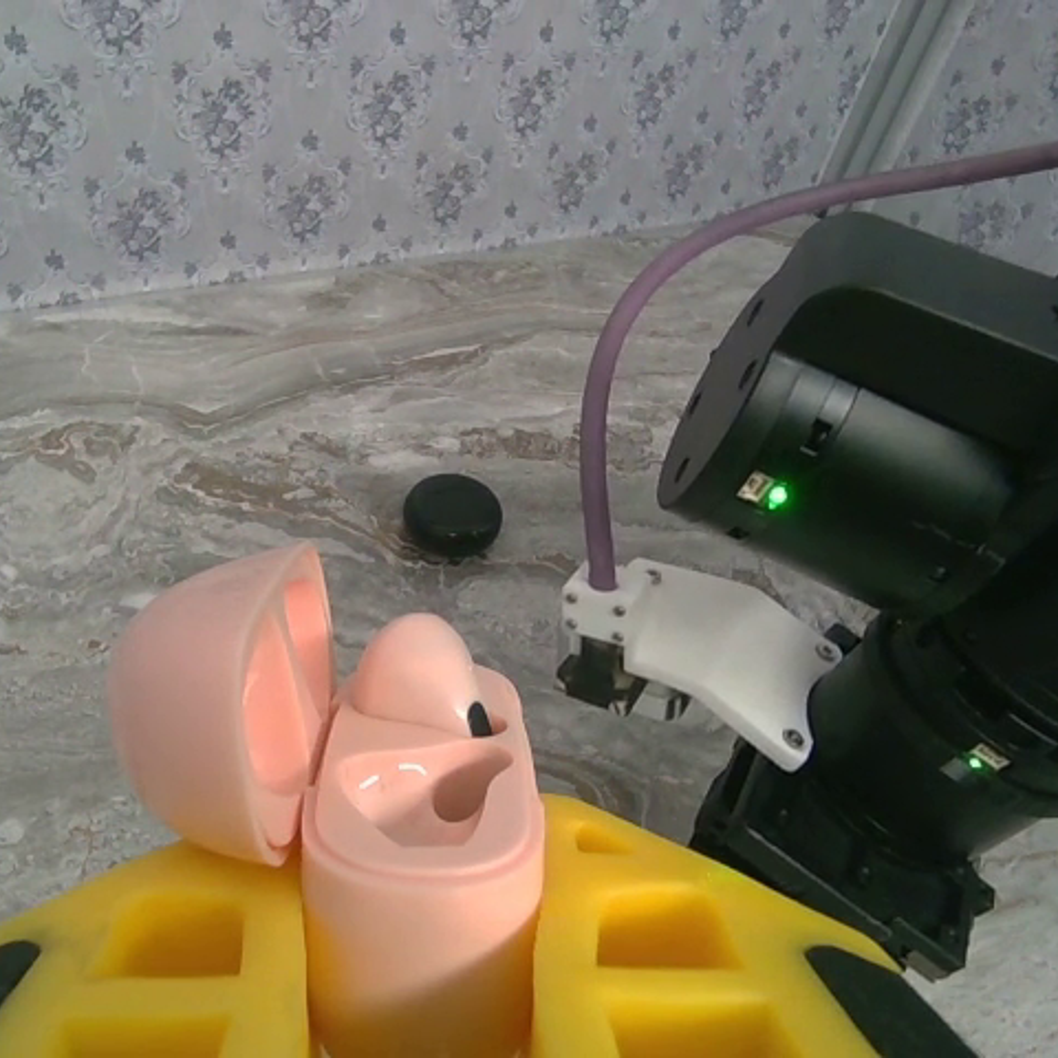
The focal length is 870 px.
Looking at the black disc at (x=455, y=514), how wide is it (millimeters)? Probably around 48 mm.
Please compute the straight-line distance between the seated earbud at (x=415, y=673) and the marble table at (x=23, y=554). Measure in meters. Straight line: 0.358 m.
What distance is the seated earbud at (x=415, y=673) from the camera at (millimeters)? The camera is 88 mm from the seated earbud at (x=415, y=673).
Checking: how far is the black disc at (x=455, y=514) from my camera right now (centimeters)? Around 42.6 cm.
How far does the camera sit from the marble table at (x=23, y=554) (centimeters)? 39.9 cm or so.
